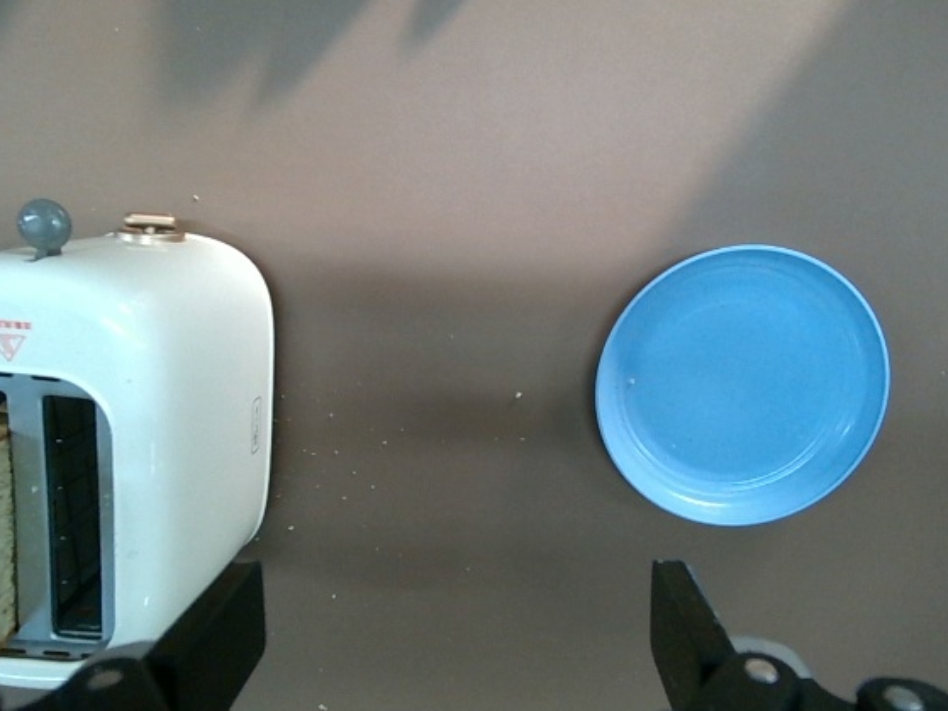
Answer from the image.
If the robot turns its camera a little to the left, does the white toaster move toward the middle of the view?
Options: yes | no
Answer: yes
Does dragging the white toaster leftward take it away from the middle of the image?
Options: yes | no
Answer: yes
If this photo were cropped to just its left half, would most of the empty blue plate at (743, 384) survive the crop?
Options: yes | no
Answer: no
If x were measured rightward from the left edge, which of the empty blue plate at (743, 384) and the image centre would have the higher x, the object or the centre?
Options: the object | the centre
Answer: the object
